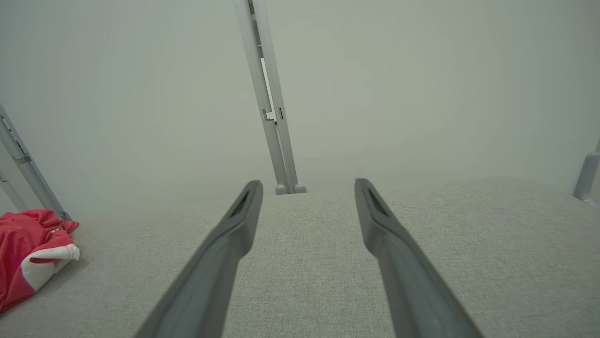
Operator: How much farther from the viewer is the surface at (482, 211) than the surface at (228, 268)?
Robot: The surface at (482, 211) is farther from the camera than the surface at (228, 268) by 25.7 cm.
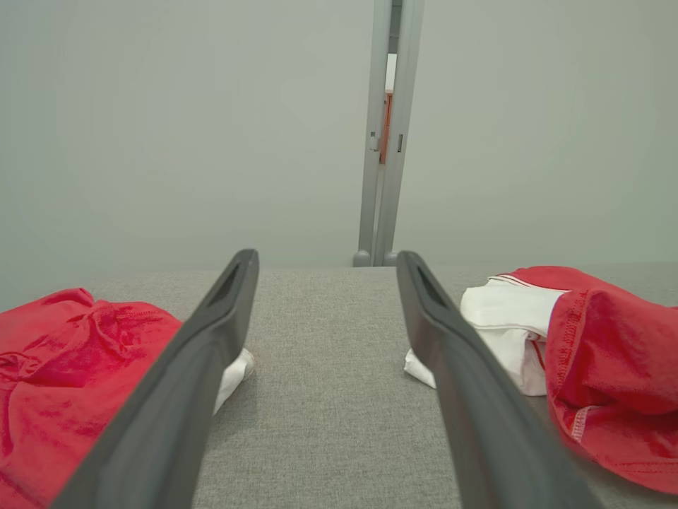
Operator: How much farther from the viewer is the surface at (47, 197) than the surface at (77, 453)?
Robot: The surface at (47, 197) is farther from the camera than the surface at (77, 453) by 44.5 cm.
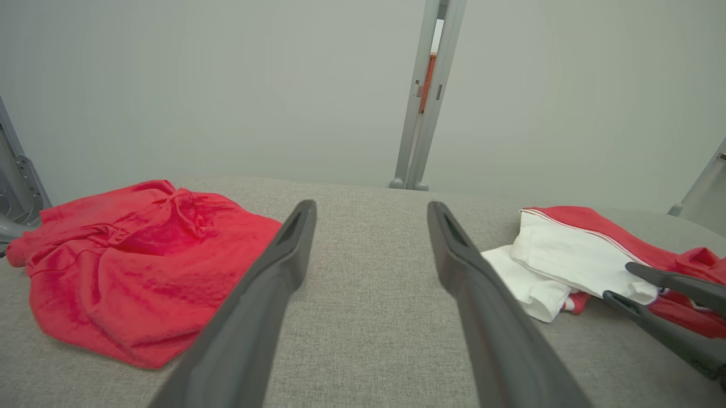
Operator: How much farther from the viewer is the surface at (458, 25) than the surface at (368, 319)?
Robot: The surface at (458, 25) is farther from the camera than the surface at (368, 319) by 36.9 cm.
